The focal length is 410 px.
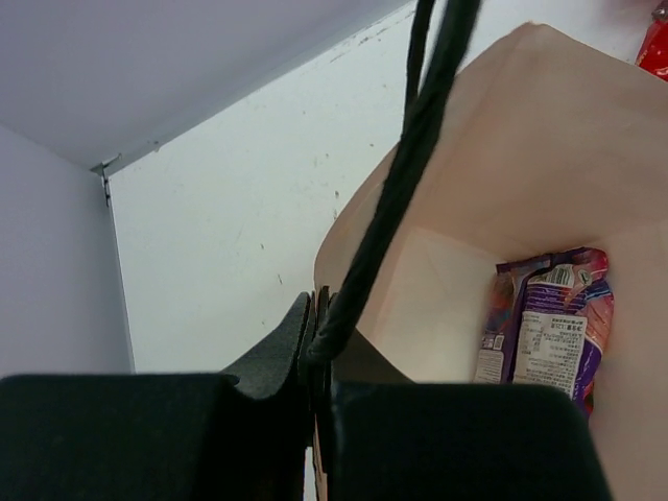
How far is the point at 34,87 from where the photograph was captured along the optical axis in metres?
0.495

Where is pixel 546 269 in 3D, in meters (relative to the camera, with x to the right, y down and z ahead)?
(0.155, 0.012, 0.304)

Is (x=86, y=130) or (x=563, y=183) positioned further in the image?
(x=86, y=130)

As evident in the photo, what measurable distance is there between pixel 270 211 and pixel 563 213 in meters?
0.322

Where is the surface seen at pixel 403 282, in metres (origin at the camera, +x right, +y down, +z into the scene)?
(0.059, 0.027, 0.381)

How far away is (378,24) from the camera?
526 mm

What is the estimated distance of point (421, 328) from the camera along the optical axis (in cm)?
37.4

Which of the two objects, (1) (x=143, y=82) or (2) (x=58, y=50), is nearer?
(2) (x=58, y=50)

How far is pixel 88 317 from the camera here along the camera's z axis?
20.09 inches

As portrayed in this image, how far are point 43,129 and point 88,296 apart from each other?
240 millimetres

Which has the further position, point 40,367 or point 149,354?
point 149,354

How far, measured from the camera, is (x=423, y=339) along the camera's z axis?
37.1 cm

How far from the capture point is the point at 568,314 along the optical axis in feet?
0.887

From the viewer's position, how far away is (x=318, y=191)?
48.0 cm

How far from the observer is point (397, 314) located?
1.245 feet

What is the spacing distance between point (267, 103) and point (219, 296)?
10.46 inches

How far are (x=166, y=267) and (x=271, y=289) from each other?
159 millimetres

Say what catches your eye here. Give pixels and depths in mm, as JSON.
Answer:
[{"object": "purple snack", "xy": [548, 334], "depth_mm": 274}]
